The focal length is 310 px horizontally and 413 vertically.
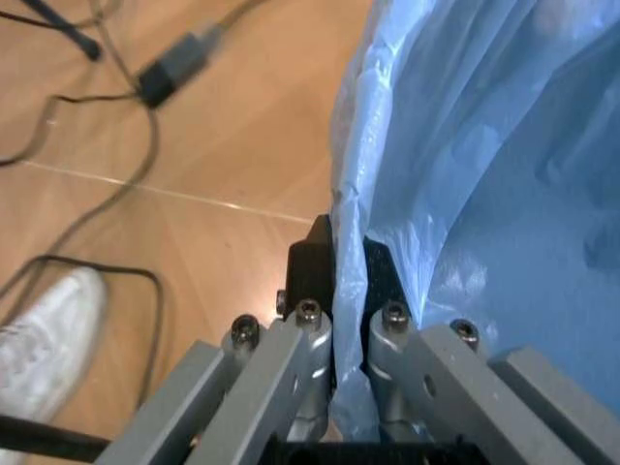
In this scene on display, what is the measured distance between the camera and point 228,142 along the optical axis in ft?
1.82

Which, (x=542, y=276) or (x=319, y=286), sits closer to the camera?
(x=319, y=286)

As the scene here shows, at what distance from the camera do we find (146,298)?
18.98 inches

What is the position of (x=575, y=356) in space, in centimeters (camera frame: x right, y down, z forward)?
(16.2, 5.7, 19.0)

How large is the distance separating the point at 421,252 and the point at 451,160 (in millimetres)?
54

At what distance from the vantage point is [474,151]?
204mm

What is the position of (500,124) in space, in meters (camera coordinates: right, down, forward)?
(0.118, -0.050, 0.193)

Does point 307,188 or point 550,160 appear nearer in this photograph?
point 550,160

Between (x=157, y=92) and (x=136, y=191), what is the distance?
0.14m

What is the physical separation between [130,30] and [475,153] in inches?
27.63

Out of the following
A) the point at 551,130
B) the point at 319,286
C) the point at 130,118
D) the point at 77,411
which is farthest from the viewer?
the point at 130,118

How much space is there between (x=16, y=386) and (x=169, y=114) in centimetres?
37.6

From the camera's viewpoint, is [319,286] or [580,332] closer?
[319,286]

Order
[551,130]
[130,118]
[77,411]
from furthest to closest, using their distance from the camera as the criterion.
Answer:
[130,118] > [77,411] > [551,130]

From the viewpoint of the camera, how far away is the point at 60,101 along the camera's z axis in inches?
23.50

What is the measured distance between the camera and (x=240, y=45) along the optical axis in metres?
0.61

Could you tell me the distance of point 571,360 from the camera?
191mm

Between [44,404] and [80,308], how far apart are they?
100 millimetres

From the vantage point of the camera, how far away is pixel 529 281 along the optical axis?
0.21 meters

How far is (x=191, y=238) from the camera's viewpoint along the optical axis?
1.661 feet

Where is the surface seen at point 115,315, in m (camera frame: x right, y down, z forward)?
(-0.298, 0.096, 0.476)

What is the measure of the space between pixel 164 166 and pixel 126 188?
2.72 inches

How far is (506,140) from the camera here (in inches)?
7.85
